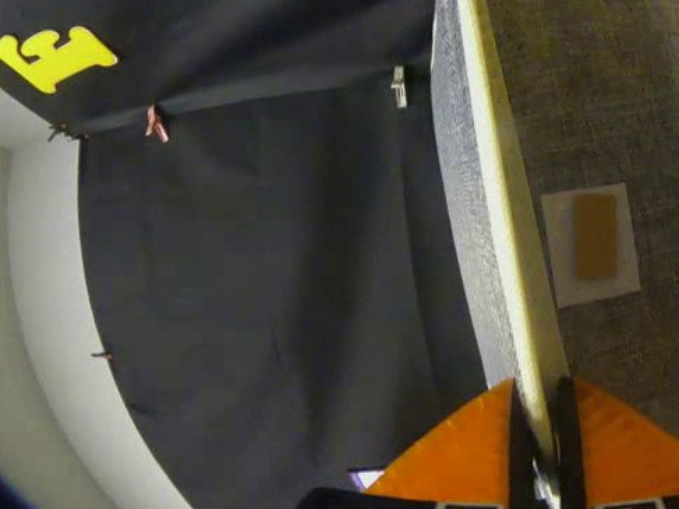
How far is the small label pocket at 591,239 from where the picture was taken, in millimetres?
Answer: 127 mm.
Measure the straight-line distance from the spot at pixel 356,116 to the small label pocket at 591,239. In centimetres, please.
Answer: 112.1 cm.
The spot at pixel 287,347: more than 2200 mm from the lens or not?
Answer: Nope.
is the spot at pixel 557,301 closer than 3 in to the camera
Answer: Nope.
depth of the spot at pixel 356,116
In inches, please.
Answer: 46.1 in.
